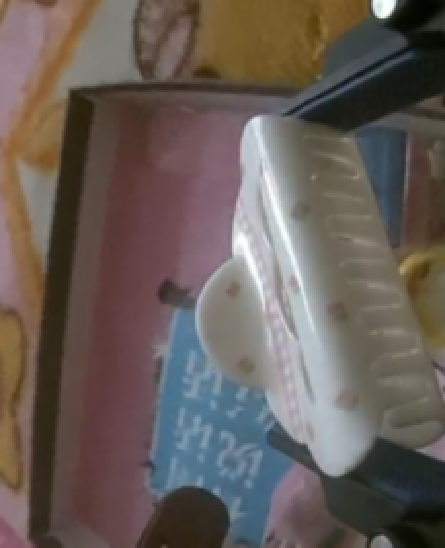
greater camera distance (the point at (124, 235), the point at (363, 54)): point at (124, 235)
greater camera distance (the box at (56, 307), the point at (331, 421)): box at (56, 307)
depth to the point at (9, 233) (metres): 0.351
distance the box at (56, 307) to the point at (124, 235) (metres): 0.057
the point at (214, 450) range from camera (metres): 0.253
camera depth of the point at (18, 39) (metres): 0.334
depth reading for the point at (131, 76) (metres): 0.275
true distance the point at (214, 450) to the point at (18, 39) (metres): 0.309
